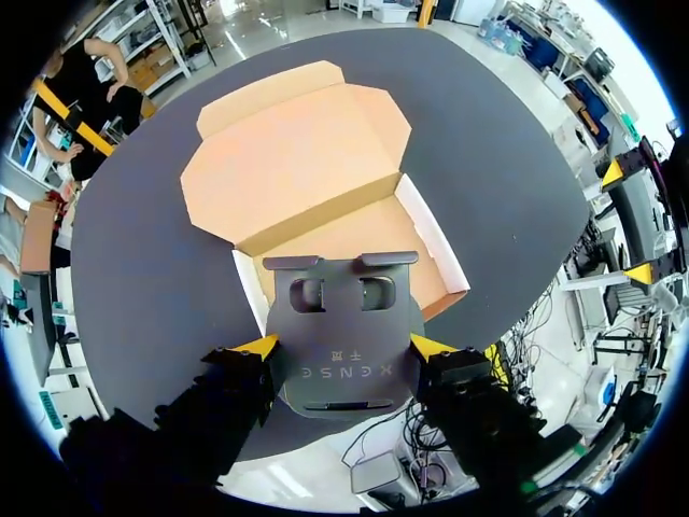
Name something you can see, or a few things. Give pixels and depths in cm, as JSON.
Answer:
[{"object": "flat lid", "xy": [292, 151], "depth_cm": 21.1}, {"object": "phone stand", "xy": [339, 317], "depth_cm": 8.9}, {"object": "box", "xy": [431, 242], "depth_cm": 23.2}]

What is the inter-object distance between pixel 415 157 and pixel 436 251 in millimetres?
134

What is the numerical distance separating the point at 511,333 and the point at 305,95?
1.339 meters

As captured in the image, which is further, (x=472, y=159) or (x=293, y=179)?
(x=472, y=159)

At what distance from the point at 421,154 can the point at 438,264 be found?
152 mm

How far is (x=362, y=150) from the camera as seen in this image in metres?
0.218

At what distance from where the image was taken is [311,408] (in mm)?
90

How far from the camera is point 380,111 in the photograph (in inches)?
8.59

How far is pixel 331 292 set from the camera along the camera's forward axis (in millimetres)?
91

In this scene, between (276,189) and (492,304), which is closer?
(276,189)

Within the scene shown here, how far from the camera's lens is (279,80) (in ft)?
0.659

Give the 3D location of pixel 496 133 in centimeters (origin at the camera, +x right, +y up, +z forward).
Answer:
(26.6, 21.2, 29.6)

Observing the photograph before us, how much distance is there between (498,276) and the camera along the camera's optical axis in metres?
0.244

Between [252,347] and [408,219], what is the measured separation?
0.718 ft

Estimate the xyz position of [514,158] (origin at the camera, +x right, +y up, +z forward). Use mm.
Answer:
(286, 160, 285)

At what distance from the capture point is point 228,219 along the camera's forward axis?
7.98 inches

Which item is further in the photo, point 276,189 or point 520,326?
point 520,326

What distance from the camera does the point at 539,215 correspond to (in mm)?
265
